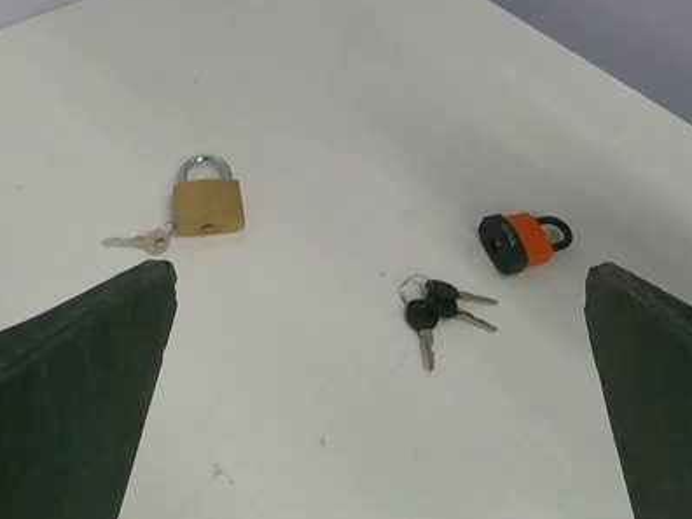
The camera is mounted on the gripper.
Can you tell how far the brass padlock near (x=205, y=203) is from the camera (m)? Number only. 0.485
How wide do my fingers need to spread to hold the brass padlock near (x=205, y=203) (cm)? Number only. 4.7
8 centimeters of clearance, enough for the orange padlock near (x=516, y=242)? yes
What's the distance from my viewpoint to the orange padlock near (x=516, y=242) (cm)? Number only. 50.1
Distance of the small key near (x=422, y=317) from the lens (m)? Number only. 0.465
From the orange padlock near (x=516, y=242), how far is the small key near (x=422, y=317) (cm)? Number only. 9.3
